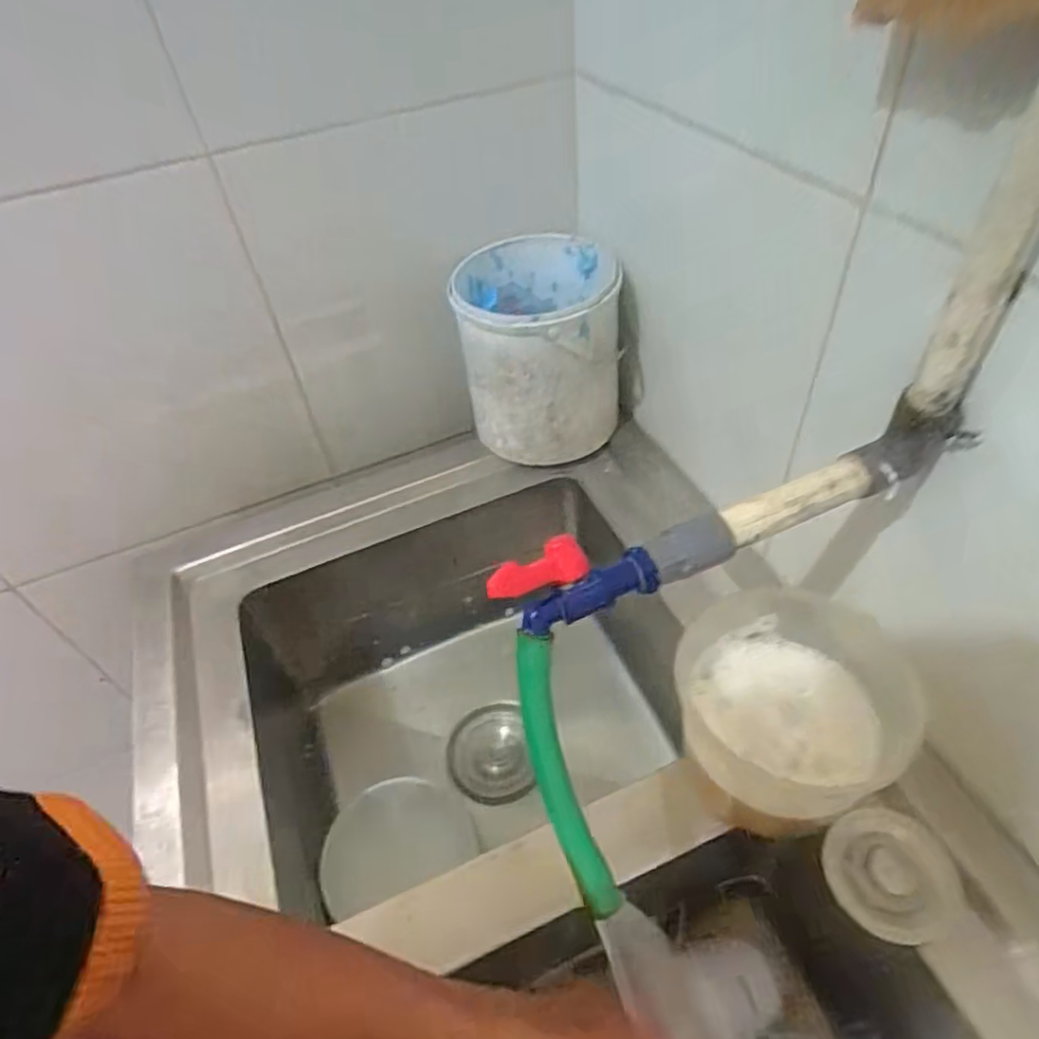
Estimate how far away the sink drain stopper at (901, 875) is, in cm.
45.8
